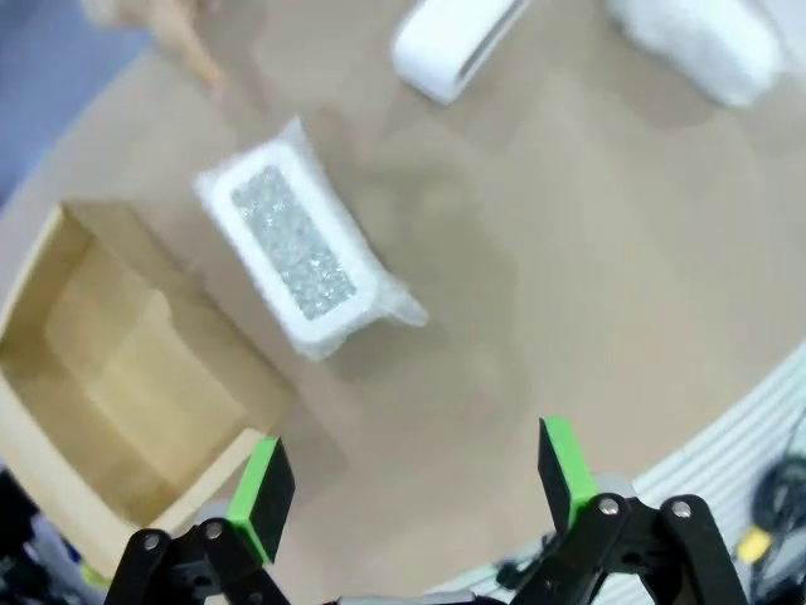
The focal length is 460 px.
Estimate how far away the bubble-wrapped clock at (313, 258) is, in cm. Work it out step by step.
Real span ≈ 14.7 cm
Edges: (245, 153), (358, 327)
Apparent span = sqrt((358 - 245)^2 + (327 - 153)^2) = 207 px
Depth = focal length * real span / apparent span = 460 * 14.7 / 207 = 32.7 cm
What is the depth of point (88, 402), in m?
0.382
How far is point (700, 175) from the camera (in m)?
0.339
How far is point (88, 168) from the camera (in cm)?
35.4
